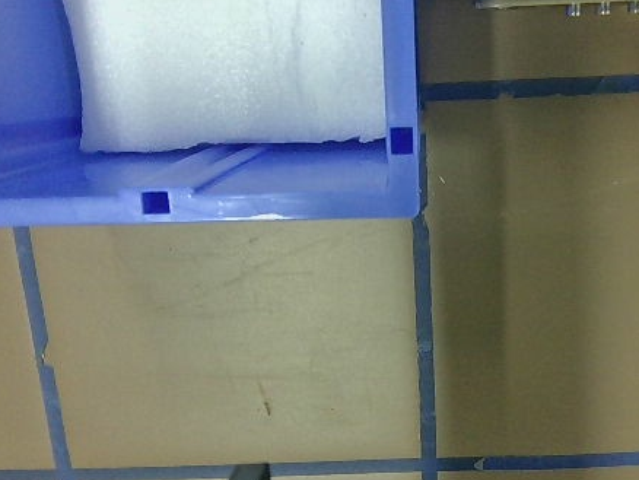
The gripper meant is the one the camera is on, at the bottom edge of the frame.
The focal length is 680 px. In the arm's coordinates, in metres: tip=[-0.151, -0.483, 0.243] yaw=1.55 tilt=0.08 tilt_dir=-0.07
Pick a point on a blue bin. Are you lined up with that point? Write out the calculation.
Blue bin: at (19, 171)
Going straight down, the gripper lands at: (441, 249)
Gap right in the picture ≈ -0.195 m
Gap up in the picture ≈ 0.062 m
Picture right, in the arm's axes = (cos(yaw), sin(yaw)) = (cos(1.55), sin(1.55)) = (0.021, 1.000)
Picture up, in the arm's axes = (-sin(yaw), cos(yaw)) = (-1.000, 0.021)
Move = gap right × picture right + gap up × picture up = -0.195 × (0.021, 1.000) + 0.062 × (-1.000, 0.021) = (-0.066, -0.194) m
New position = tip + move = (-0.151, -0.483) + (-0.066, -0.194) = (-0.217, -0.677) m
Distance to move = √((-0.066)² + (-0.194)²) = 0.205 m
Lined up (within 0.02 m)? 0.205 ≥ 0.02, so no
